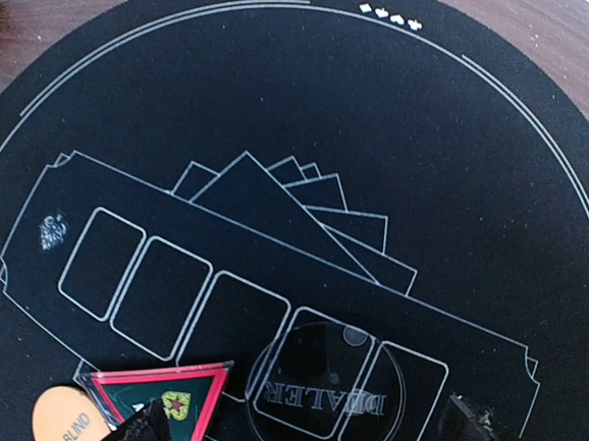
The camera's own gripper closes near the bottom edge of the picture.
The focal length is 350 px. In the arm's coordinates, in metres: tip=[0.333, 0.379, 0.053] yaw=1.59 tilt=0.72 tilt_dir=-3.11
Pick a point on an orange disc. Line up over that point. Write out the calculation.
Orange disc: pixel (69, 425)
Where the gripper would land: (309, 406)
Gap right in the image ≈ -0.108 m
Gap up in the image ≈ -0.019 m
Image right, in the arm's axes = (cos(yaw), sin(yaw)) = (cos(1.59), sin(1.59)) = (-0.019, 1.000)
Image up, in the arm's axes = (-sin(yaw), cos(yaw)) = (-1.000, -0.019)
Move = gap right × image right + gap up × image up = -0.108 × (-0.019, 1.000) + (-0.019) × (-1.000, -0.019) = (0.021, -0.108) m
Goal = tip + move = (0.333, 0.379) + (0.021, -0.108) = (0.354, 0.271) m
Length of the move = √(0.021² + (-0.108)²) = 0.110 m
Already lined up (within 0.02 m)? 0.110 ≥ 0.02, so no
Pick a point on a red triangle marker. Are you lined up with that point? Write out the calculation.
Red triangle marker: pixel (190, 390)
Where the gripper would land: (309, 406)
Gap right in the image ≈ -0.047 m
Gap up in the image ≈ 0.006 m
Image right, in the arm's axes = (cos(yaw), sin(yaw)) = (cos(1.59), sin(1.59)) = (-0.019, 1.000)
Image up, in the arm's axes = (-sin(yaw), cos(yaw)) = (-1.000, -0.019)
Move = gap right × image right + gap up × image up = -0.047 × (-0.019, 1.000) + 0.006 × (-1.000, -0.019) = (-0.005, -0.047) m
Goal = tip + move = (0.333, 0.379) + (-0.005, -0.047) = (0.328, 0.332) m
Length of the move = √((-0.005)² + (-0.047)²) = 0.047 m
Lined up (within 0.02 m)? 0.047 ≥ 0.02, so no
